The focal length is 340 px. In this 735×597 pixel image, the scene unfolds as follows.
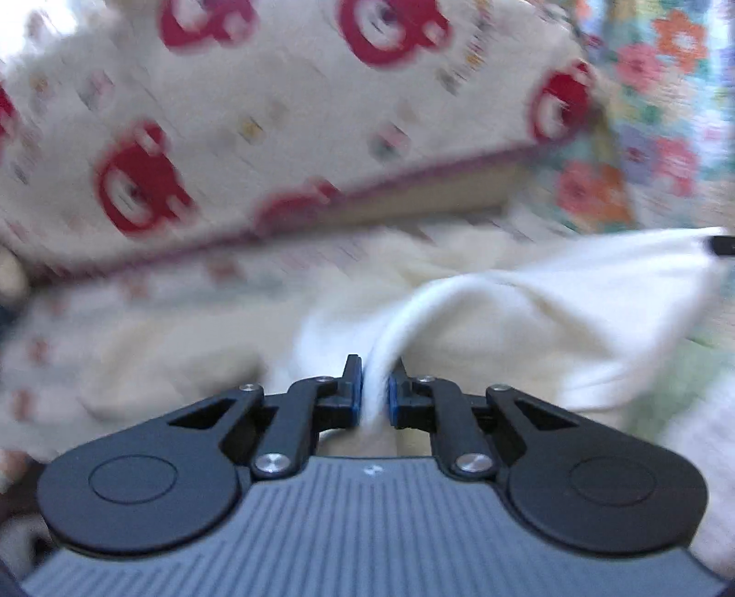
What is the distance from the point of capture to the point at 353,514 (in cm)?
5.1

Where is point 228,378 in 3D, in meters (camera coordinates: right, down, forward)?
(-0.201, 0.128, 0.448)

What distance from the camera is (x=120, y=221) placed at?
601 mm

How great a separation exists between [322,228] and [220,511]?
732 mm

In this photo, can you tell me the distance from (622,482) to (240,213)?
0.739 metres

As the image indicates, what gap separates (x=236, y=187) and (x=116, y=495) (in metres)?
0.687

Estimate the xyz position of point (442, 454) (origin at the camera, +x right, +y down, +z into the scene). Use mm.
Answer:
(16, 37, 68)

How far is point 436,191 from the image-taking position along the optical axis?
0.770 metres

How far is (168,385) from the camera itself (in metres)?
0.432

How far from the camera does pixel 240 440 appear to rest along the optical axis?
77mm

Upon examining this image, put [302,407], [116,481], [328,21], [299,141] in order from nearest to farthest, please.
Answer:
1. [116,481]
2. [302,407]
3. [328,21]
4. [299,141]

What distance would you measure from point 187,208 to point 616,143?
1.055 metres

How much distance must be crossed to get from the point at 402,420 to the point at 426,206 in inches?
29.16

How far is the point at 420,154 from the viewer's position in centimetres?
69.3

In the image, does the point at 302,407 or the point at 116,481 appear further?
the point at 302,407

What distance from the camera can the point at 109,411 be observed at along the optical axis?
0.386 m

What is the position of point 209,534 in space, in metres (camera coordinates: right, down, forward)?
(-0.028, 0.043, 0.043)

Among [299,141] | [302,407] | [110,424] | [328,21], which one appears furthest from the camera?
[299,141]

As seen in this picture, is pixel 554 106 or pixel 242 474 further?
pixel 554 106

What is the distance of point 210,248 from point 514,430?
2.434ft

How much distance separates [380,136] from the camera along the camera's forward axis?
2.141 ft

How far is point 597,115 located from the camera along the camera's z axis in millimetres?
645

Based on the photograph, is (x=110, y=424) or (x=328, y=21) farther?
(x=328, y=21)
